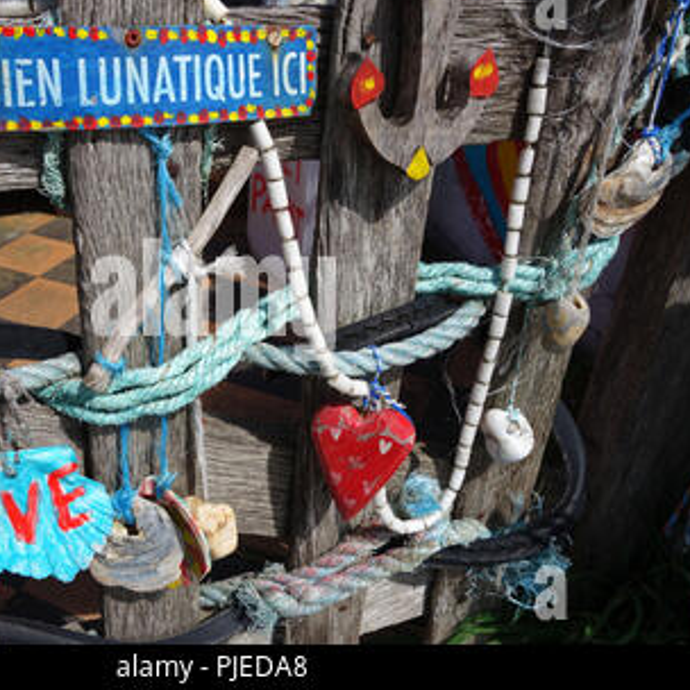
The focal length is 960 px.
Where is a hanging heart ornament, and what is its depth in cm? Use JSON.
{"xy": [359, 452], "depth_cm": 69.7}
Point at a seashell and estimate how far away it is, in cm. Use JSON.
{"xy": [10, 523], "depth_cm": 62.9}
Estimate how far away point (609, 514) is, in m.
0.963
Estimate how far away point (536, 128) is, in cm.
67.2
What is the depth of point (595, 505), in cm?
96.1
